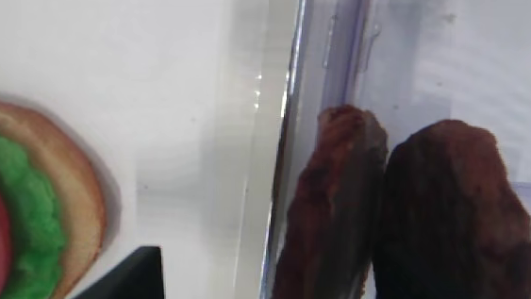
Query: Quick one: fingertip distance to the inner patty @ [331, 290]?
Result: 19 mm
